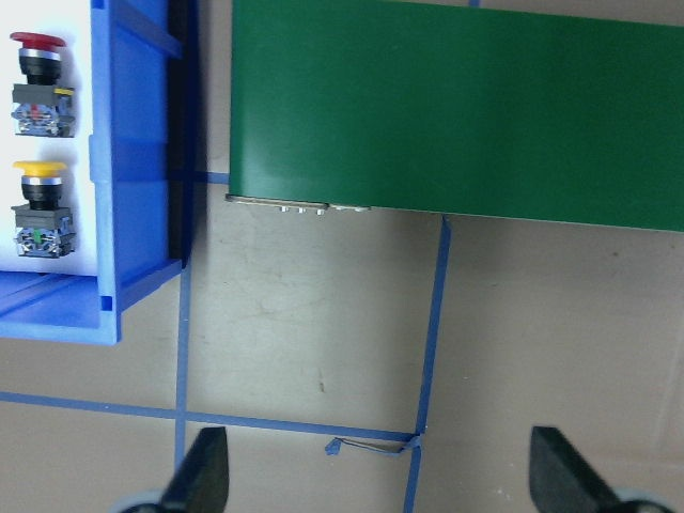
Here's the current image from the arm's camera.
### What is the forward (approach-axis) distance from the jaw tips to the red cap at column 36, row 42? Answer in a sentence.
The gripper's remaining advance to be level with the red cap at column 36, row 42 is 9.4 in.

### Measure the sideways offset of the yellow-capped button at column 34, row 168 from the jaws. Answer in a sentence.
With respect to the gripper tips, the lateral displacement of the yellow-capped button at column 34, row 168 is 10.3 in left.

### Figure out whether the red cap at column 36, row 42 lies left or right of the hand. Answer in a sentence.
Compared with the jaws, the red cap at column 36, row 42 is off to the left.

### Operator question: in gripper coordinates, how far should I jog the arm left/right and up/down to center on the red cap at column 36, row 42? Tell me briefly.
It's 9.8 in left and 7.8 in up.

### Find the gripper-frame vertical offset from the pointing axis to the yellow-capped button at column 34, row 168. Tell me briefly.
It's 4.0 in up in the gripper's frame.

